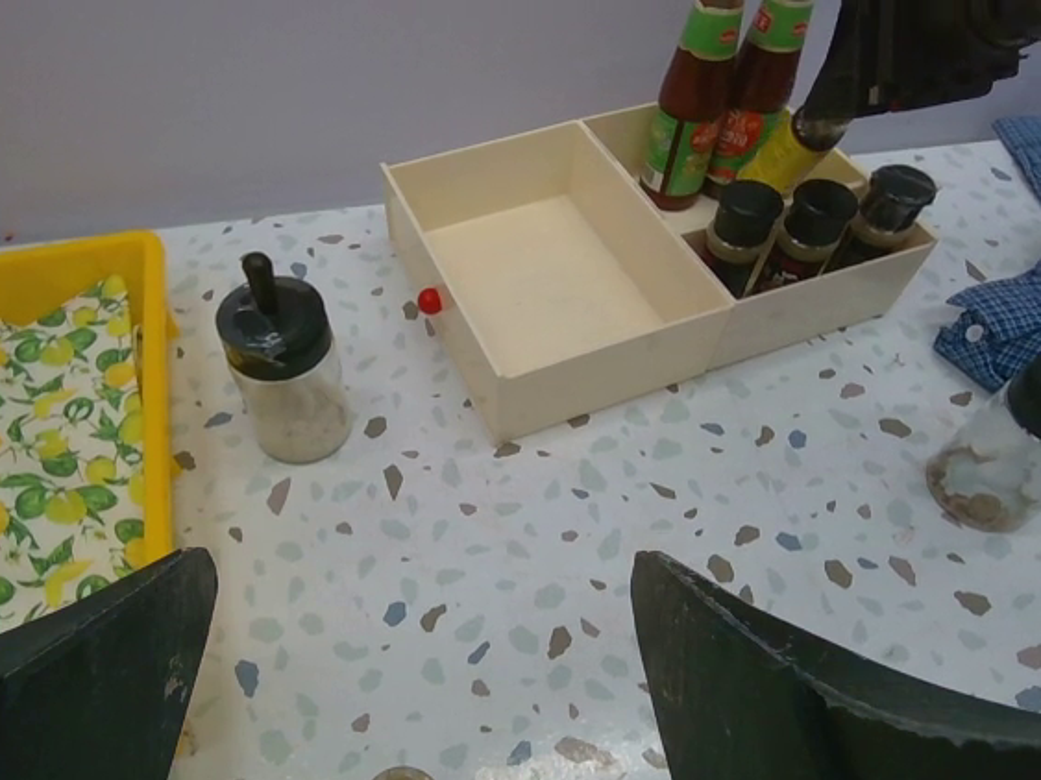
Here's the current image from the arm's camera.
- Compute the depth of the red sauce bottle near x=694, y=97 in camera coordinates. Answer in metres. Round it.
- The depth is 0.54 m.
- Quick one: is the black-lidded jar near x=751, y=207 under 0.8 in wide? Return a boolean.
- false
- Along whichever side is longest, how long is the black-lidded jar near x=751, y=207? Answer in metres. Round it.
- It comes to about 0.06 m.
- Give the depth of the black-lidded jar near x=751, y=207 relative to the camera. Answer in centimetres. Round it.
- It's roughly 46 cm from the lens.
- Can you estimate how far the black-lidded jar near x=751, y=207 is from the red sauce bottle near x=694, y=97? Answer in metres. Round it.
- Roughly 0.14 m in a straight line.
